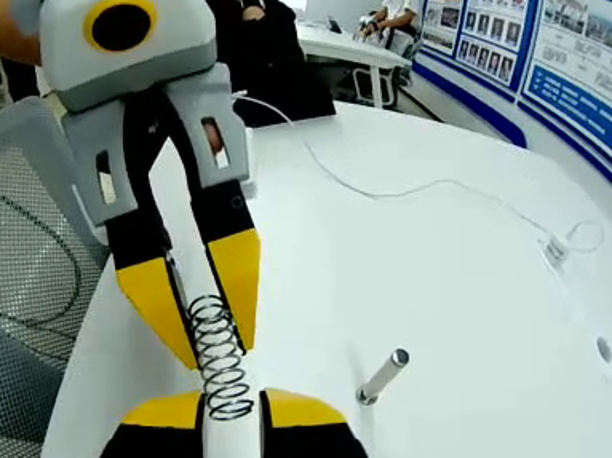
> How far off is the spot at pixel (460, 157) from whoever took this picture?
66.2 centimeters
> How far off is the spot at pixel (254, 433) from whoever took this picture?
18.7 centimeters
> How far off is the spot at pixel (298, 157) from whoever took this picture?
49.8 centimeters
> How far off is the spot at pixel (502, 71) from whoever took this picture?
244.3 centimeters
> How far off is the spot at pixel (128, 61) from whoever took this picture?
11.1 centimeters
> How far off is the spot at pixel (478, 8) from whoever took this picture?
254.2 centimeters
